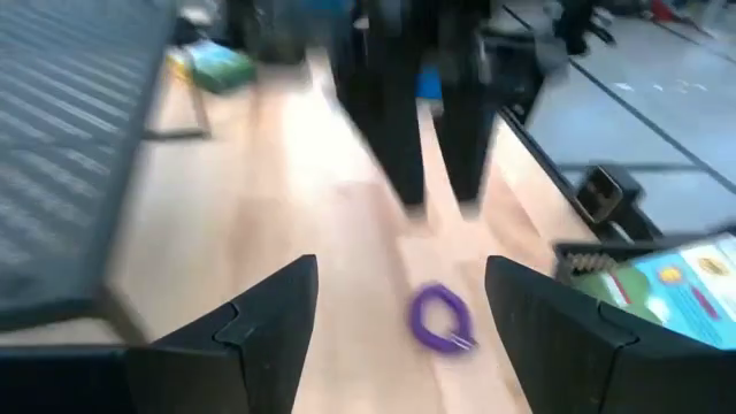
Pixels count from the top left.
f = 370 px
what depth is point [674, 41] at
[inches] Return JSON.

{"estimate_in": 142}

What's the distance to point [342, 263] from the camera position (inches)? Return JSON.

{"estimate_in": 12}

Depth comparison between point [580, 77] and point [564, 376]: which is farther? Return JSON.

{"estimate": "point [580, 77]"}

I need the actual distance from point [536, 178] to point [342, 263], not the on-screen one. [inches] Return JSON.

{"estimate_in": 10}

